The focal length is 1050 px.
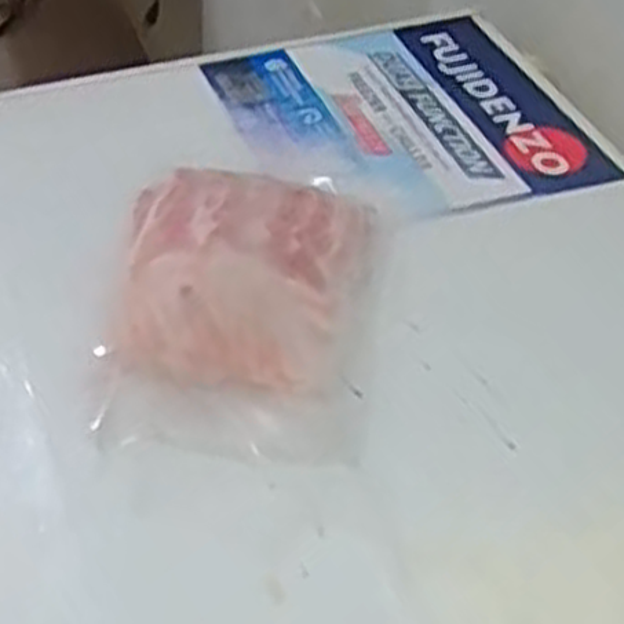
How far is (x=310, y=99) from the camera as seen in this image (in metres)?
1.005

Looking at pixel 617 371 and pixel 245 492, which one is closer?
pixel 245 492

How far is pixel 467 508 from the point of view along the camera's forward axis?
26.55 inches

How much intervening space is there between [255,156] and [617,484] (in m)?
0.421

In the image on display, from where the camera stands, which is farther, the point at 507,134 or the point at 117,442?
the point at 507,134

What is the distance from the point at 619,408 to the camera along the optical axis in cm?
74.7

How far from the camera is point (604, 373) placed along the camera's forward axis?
30.30 inches

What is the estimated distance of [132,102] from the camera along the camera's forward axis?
96.9cm

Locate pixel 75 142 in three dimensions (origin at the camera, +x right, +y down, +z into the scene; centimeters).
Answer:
(-21.1, -15.1, 92.9)

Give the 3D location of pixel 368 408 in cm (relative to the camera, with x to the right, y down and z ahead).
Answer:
(3.9, 6.7, 73.4)

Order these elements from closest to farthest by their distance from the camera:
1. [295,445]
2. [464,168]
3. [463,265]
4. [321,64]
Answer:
[295,445]
[463,265]
[464,168]
[321,64]

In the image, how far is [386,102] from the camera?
100.2 centimetres

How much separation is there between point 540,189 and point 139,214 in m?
0.343

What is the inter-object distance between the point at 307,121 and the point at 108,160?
0.634 ft

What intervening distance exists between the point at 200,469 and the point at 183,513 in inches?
1.35

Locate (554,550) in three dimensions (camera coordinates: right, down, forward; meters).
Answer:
(0.147, 0.145, 0.653)

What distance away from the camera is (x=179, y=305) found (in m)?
0.744

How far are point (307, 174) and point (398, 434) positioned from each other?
0.281 meters

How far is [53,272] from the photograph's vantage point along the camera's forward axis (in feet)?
2.691

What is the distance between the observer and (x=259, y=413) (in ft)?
2.358

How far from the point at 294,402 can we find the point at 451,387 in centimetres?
11.6

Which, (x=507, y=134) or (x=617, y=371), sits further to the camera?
(x=507, y=134)

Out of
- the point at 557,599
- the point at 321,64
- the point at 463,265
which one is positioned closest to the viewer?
the point at 557,599
